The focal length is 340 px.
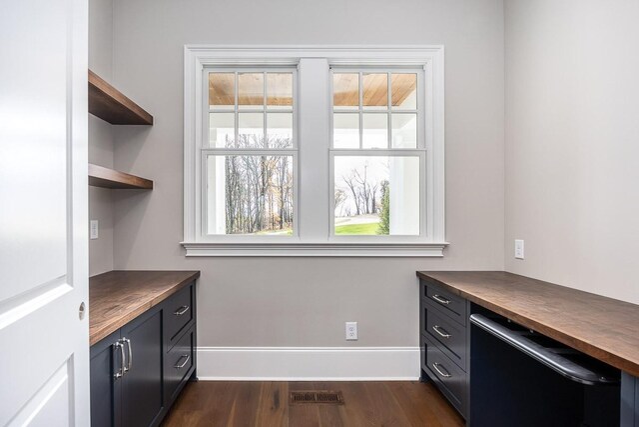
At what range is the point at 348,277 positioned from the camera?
2498 millimetres

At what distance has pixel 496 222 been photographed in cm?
252

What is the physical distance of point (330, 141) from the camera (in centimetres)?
256

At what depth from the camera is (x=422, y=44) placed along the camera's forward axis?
2508 mm

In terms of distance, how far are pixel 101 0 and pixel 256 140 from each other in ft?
4.53

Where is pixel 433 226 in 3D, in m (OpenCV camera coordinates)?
(0.86, 0.10, 2.54)

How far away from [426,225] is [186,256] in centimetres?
182

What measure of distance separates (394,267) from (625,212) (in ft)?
4.38

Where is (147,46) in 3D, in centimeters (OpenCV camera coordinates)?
(-126, -122, 246)

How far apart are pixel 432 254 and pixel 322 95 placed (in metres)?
1.43

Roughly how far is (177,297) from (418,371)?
5.81 feet

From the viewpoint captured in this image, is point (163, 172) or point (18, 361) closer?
point (18, 361)

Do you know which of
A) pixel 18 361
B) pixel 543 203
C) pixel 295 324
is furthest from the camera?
pixel 295 324

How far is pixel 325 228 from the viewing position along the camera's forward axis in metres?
2.50

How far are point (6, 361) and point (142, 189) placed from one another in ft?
6.55

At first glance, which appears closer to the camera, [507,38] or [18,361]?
[18,361]

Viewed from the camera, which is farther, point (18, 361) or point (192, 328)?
point (192, 328)

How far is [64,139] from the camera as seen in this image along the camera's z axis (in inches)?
34.3

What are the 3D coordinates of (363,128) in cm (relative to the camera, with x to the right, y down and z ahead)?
(34, -65, 258)

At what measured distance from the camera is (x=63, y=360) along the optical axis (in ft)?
2.80

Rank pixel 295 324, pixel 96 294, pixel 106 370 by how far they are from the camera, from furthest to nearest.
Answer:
pixel 295 324 → pixel 96 294 → pixel 106 370

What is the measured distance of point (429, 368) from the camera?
7.59 feet

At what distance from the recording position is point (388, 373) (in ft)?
8.05
